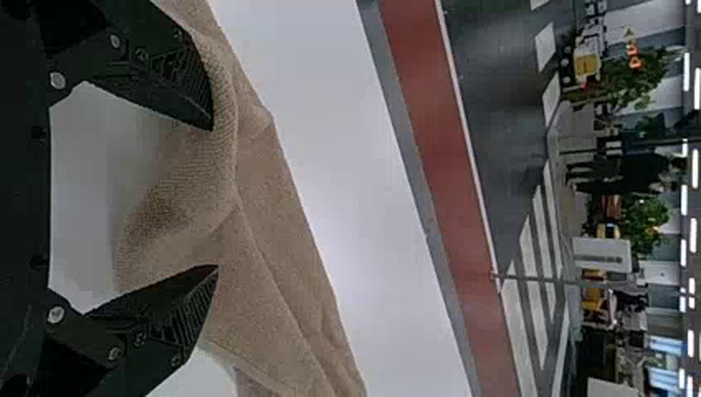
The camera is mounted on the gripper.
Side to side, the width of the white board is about 1.9 feet.
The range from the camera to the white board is 21.2 feet.
